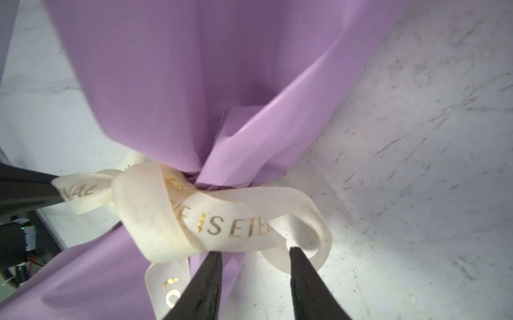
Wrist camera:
In my own camera frame, to point at the cream gold-lettered fabric ribbon I have to go up.
The distance between the lens and the cream gold-lettered fabric ribbon is 3.3 inches.
The side-to-side move that centers the gripper on the cream gold-lettered fabric ribbon is 1.3 inches left.
